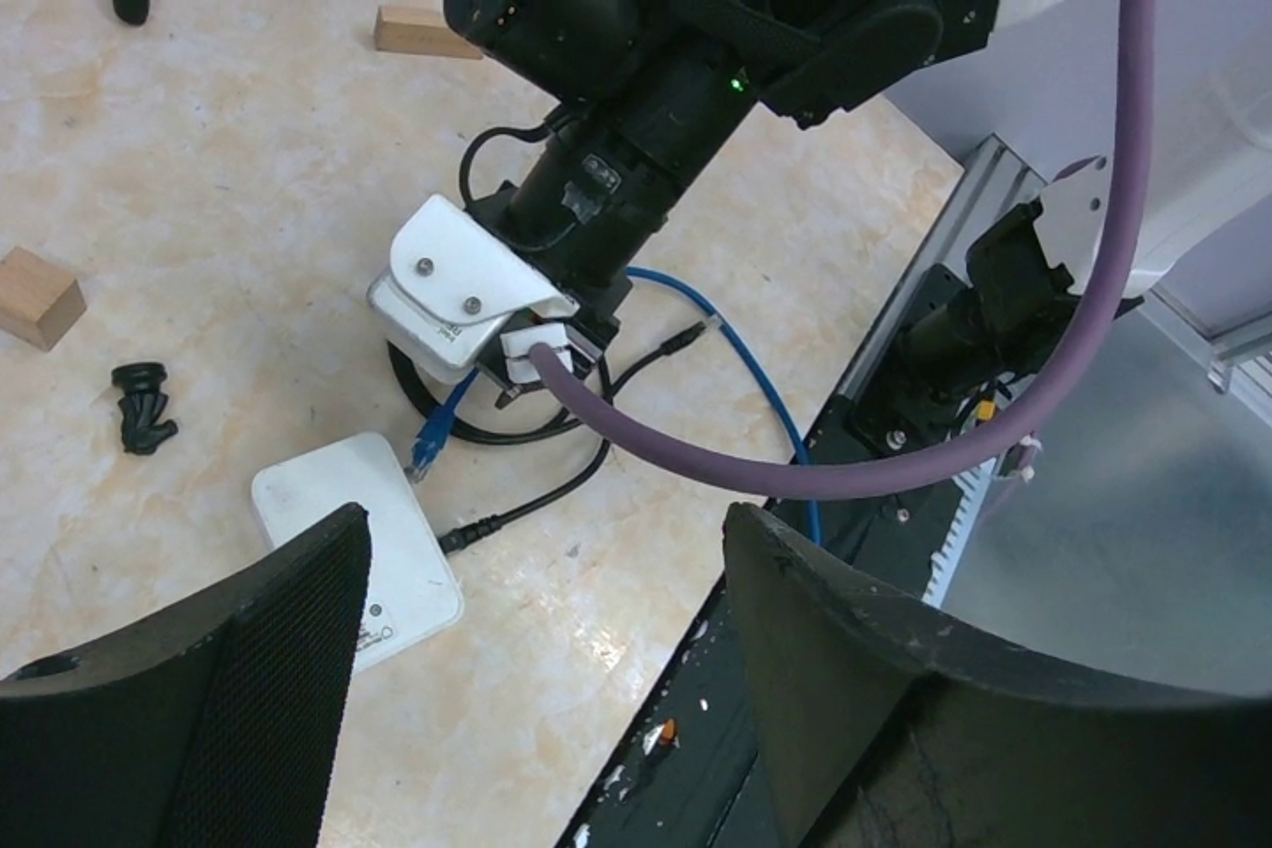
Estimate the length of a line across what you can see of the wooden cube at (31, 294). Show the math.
True size ≈ 3.6 cm
Edge pixels: (12, 332), (48, 263)
Size in pixels = √((48 − 12)² + (332 − 263)²) = 78 px
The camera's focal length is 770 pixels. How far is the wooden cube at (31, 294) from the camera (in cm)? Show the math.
Distance from the camera = focal length × true size / size in pixels = 770 × 3.6 / 78 = 35.5 cm
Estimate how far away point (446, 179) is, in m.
0.484
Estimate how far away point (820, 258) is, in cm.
57.9
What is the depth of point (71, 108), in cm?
41.3
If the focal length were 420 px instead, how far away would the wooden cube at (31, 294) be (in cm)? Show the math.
Distance from the camera = focal length × true size / size in pixels = 420 × 3.6 / 78 = 19.4 cm
